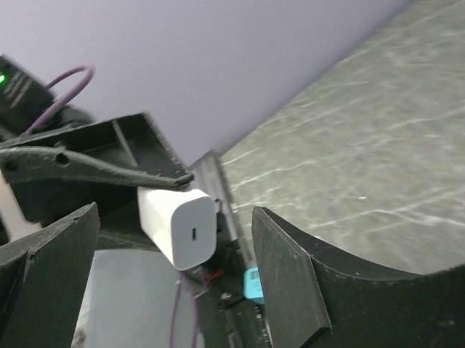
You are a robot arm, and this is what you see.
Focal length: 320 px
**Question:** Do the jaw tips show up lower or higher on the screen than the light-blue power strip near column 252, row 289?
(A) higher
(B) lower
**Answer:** (A) higher

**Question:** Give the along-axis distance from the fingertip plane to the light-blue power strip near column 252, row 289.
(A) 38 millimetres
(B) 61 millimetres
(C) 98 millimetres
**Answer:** (C) 98 millimetres

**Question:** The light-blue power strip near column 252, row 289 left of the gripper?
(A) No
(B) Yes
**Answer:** (A) No

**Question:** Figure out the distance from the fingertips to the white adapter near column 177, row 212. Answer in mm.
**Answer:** 5 millimetres

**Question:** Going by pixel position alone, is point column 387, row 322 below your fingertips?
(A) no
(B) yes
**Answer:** (B) yes

